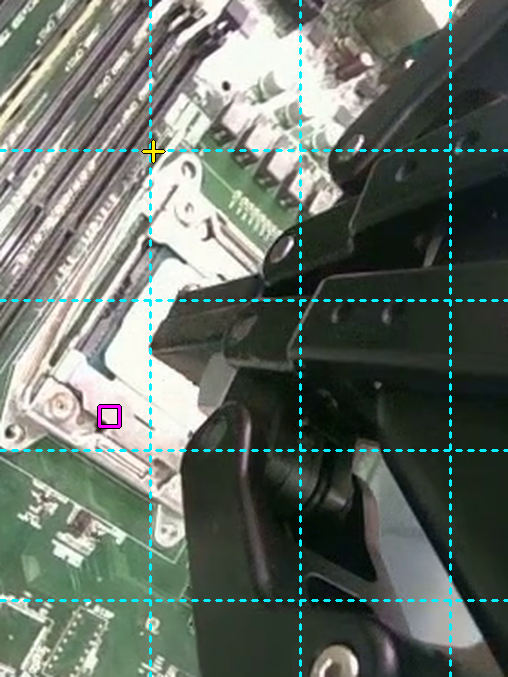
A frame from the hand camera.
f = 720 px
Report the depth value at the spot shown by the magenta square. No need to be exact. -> about 8 inches
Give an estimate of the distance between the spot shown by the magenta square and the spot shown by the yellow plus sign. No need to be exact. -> about 3 inches
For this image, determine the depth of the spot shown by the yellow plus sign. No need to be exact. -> about 9 inches
